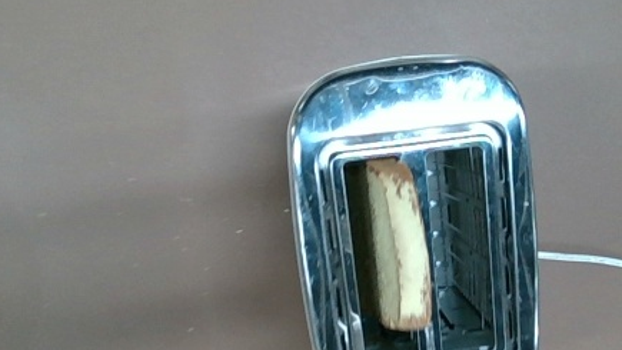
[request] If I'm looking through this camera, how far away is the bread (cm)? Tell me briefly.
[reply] The scene depth at the bread is 31.4cm.
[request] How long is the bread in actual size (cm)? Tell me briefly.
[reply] A ruler laid along the bread would read about 10.3cm.
